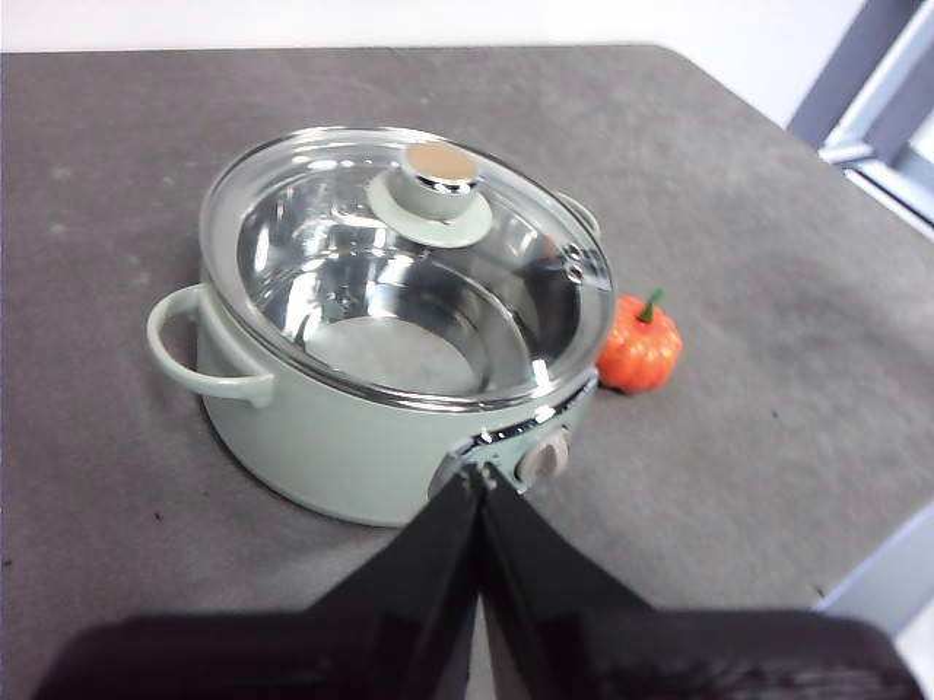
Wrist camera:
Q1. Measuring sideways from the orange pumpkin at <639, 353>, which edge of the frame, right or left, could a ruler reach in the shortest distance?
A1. right

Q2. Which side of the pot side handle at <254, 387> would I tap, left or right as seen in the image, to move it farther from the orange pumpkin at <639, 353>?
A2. right

